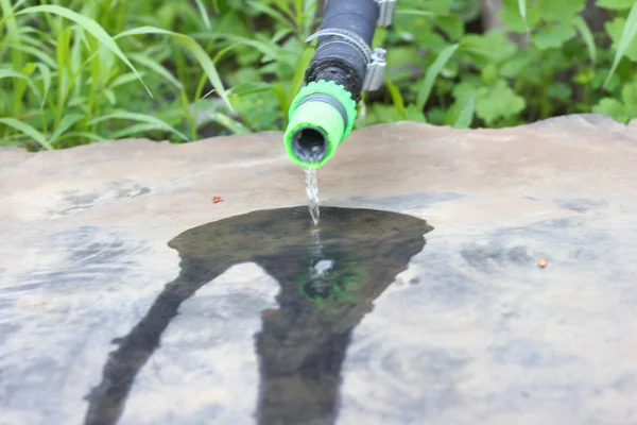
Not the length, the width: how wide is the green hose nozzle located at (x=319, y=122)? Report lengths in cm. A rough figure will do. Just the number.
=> 3
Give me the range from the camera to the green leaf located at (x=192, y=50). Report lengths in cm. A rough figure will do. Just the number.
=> 74
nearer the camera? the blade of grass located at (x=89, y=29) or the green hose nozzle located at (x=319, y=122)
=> green hose nozzle
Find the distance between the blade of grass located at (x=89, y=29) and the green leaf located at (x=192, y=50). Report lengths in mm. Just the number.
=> 67
